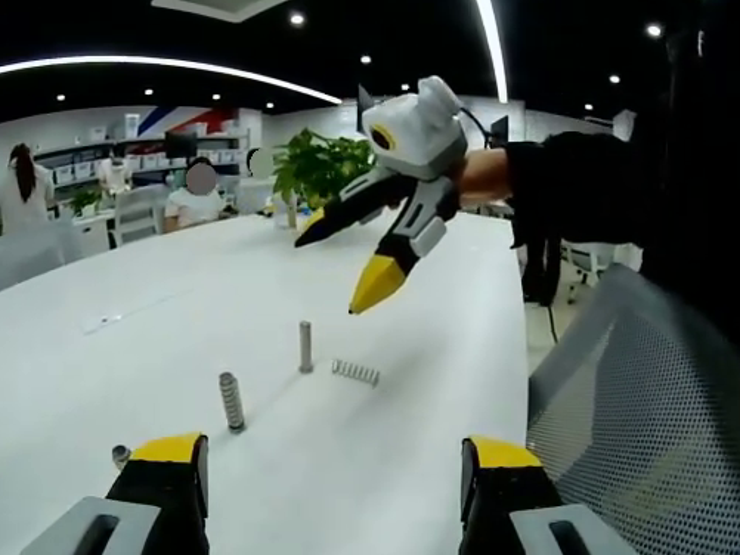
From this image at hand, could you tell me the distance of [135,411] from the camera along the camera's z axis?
221 mm

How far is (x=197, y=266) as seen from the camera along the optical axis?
0.662m

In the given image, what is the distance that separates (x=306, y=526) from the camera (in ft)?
0.503

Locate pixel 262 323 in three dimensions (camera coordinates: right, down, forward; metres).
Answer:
(-0.152, 0.065, 0.419)

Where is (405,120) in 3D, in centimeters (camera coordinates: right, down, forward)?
(3.0, -12.3, 22.2)

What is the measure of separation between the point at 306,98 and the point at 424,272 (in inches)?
252.54

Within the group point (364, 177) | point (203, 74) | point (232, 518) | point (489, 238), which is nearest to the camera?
point (232, 518)

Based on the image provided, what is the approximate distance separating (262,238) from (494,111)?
17.992 feet

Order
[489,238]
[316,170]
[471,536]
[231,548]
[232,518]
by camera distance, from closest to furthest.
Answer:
[471,536] < [231,548] < [232,518] < [316,170] < [489,238]

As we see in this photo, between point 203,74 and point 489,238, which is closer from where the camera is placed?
point 489,238

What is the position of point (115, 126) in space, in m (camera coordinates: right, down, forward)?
(-4.303, -2.772, 3.598)

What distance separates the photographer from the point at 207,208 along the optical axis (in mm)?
1922

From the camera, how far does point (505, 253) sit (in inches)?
36.81

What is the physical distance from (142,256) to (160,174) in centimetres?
488.5

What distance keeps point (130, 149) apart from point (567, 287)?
6.789 meters

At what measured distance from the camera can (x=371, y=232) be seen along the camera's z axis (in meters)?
1.078

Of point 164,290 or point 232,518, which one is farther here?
point 164,290

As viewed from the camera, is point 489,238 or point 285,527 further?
point 489,238

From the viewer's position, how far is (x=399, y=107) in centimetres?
22.5

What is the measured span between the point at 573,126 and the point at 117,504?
6.113 meters

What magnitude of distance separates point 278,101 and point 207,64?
285.0 cm

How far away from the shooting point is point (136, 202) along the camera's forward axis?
2.287 meters

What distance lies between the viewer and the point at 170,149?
3289 mm
